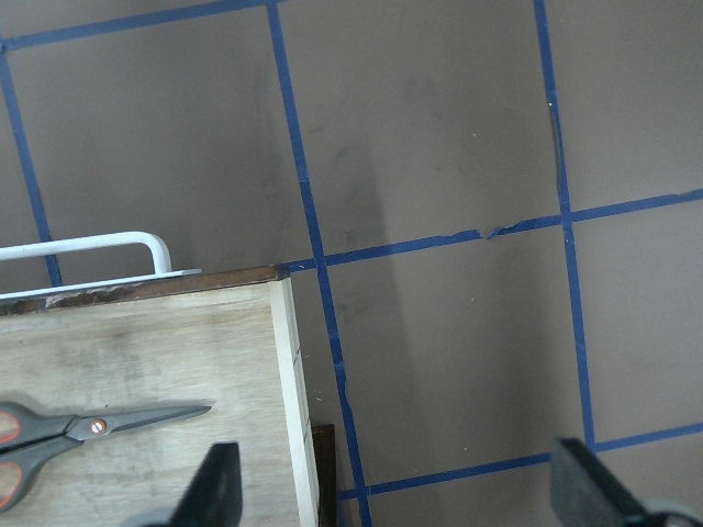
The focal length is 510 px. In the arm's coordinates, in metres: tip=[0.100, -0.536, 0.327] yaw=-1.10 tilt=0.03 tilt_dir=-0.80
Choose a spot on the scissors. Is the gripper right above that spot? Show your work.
Scissors: pixel (33, 438)
Spot straight below the gripper: (357, 296)
Gap right in the picture ≈ -0.234 m
Gap up in the picture ≈ -0.078 m
Picture right, in the arm's axes = (cos(yaw), sin(yaw)) = (cos(-1.10), sin(-1.10)) = (0.454, -0.891)
Picture up, in the arm's axes = (-sin(yaw), cos(yaw)) = (0.891, 0.454)
Move = gap right * picture right + gap up * picture up = -0.234 * (0.454, -0.891) + (-0.078) * (0.891, 0.454) = (-0.176, 0.173) m
Target = tip + move = (0.100, -0.536) + (-0.176, 0.173) = (-0.076, -0.363) m
Distance to move = sqrt((-0.176)^2 + 0.173^2) = 0.247 m
Lined up (within 0.02 m)? 0.247 >= 0.02, so no
